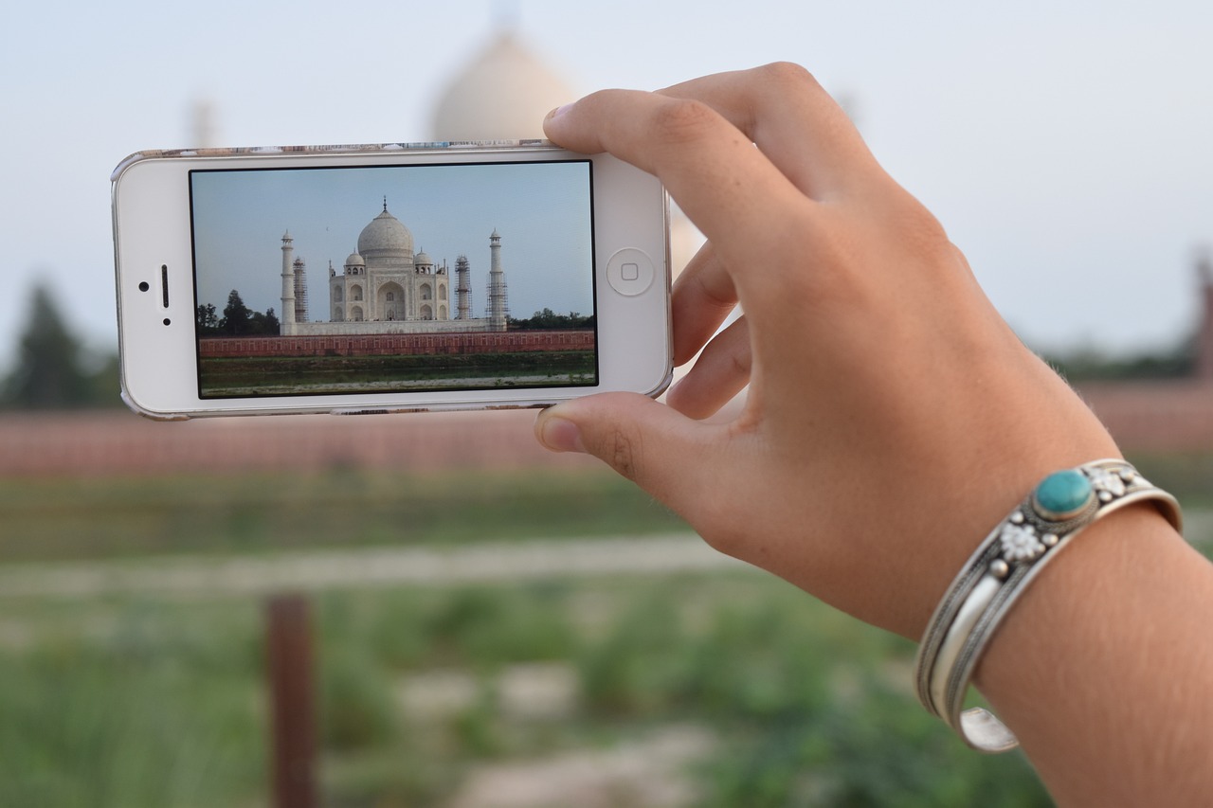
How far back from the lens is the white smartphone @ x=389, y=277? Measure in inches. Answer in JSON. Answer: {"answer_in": 15.8}
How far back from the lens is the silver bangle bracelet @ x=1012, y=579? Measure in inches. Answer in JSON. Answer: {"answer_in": 12.3}
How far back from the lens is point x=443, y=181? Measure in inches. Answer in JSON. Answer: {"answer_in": 16.0}
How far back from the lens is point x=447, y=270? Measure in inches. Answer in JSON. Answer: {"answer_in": 15.9}
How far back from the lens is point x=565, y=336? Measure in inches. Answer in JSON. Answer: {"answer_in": 16.2}
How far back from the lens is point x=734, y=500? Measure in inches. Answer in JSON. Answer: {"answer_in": 13.6}
